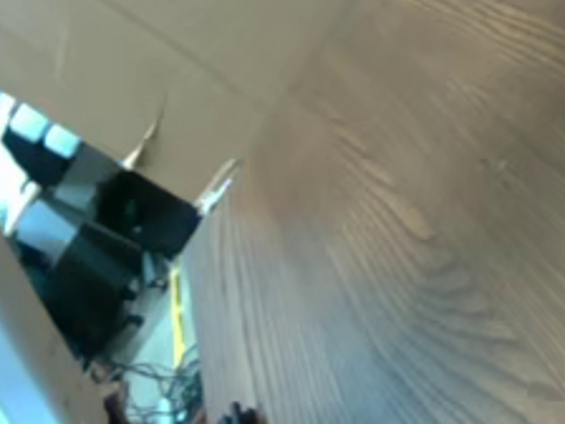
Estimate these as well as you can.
Which is nearer to the camera, would you say: the surface at (x=341, y=165) or the surface at (x=500, y=129)? Tell me briefly.
The surface at (x=500, y=129) is in front.
Checking: how far is the surface at (x=29, y=44) from my camera right now? Tell me briefly.
40.4 in or so.
how about the surface at (x=261, y=218), is it farther than 20 in from the camera
Yes or no?
Yes
70 in: is the surface at (x=66, y=69) farther than that from the camera? Yes or no?
No
Report the depth value at the surface at (x=308, y=357). Tell me briefly.
Somewhere near 23.8 in.
What distance separates the surface at (x=563, y=314) from the camera? Tell me briefly.
Looks like 16.0 in.
In the actual world, the surface at (x=66, y=69) is how far from the surface at (x=563, y=314)? Tell me briefly.
Best guess: 31.1 in.
